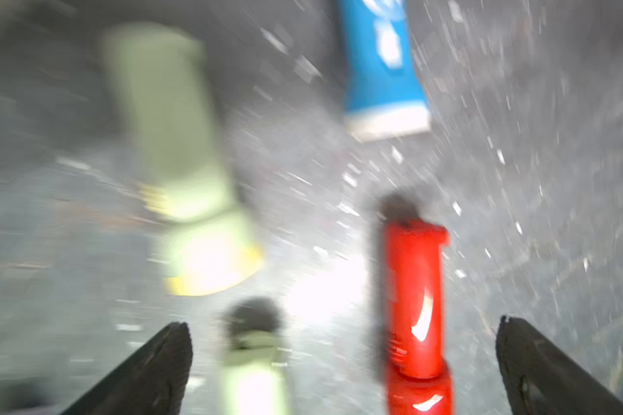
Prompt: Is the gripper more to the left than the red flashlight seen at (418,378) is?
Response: yes

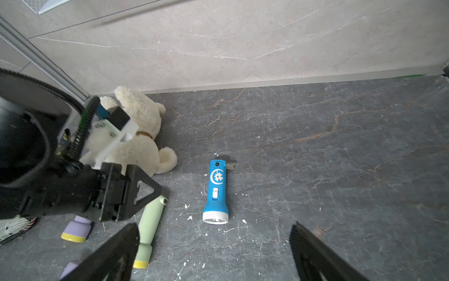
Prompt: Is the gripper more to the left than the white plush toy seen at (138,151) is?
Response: no

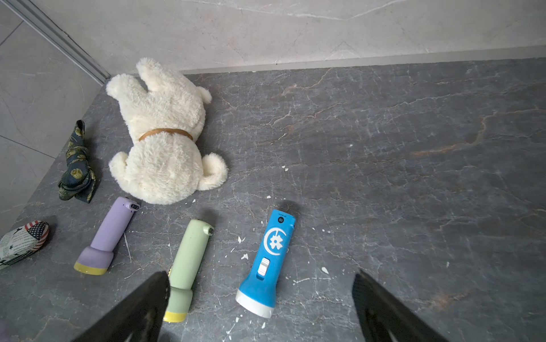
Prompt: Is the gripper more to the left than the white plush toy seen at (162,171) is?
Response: no

